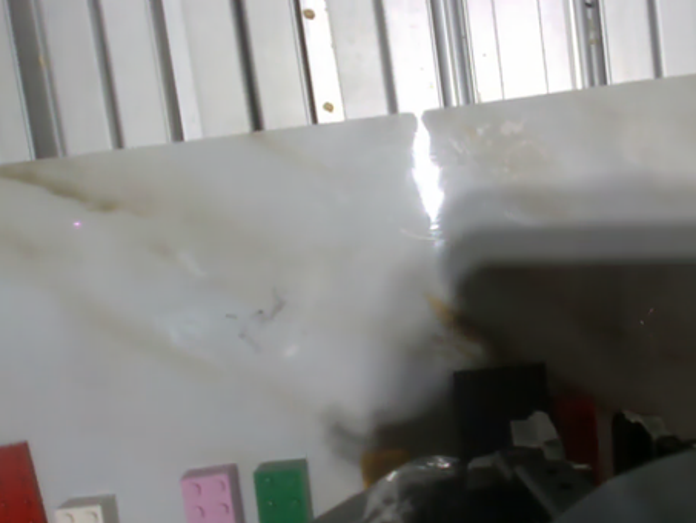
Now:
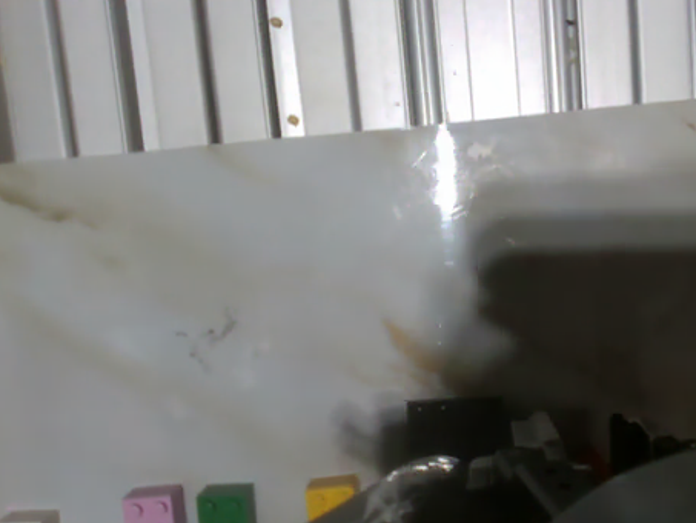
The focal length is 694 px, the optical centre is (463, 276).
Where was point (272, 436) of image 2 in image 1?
[321, 411]
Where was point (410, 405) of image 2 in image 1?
[456, 375]
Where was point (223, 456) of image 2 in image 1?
[274, 432]
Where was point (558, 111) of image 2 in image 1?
[581, 88]
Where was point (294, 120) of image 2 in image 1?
[329, 107]
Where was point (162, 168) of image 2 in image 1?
[205, 156]
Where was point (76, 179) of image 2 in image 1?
[122, 170]
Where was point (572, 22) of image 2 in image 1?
[590, 4]
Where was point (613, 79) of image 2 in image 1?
[635, 54]
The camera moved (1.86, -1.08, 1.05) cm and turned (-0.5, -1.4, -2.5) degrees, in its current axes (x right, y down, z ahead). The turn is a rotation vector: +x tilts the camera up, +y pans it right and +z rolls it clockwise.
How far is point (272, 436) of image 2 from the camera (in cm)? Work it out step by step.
Same point in image 1: (321, 411)
Lens distortion: small
Without the rotation = (321, 411) rotated by (0.5, 1.4, 2.5) degrees = (333, 398)
Parallax in x = 333 - 272 = 61 px
Pixels from centre = 333 - 463 = -130 px
Depth = (focal length * move right - pixels from centre * move ahead) / parallax = (694 * 1.86 - (-130) * 1.05) / 61 = (1290.84 - (-136.5)) / 61 = 1427.34 / 61 = 23.4 cm
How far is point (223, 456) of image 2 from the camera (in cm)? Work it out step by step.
Same point in image 1: (274, 432)
Lens distortion: small
Without the rotation = (274, 432) rotated by (0.5, 1.4, 2.5) degrees = (286, 417)
Parallax in x = 286 - 223 = 63 px
Pixels from centre = 286 - 463 = -177 px
Depth = (focal length * move right - pixels from centre * move ahead) / parallax = (694 * 1.86 - (-177) * 1.05) / 63 = (1290.84 - (-185.85)) / 63 = 1476.69 / 63 = 23.4 cm
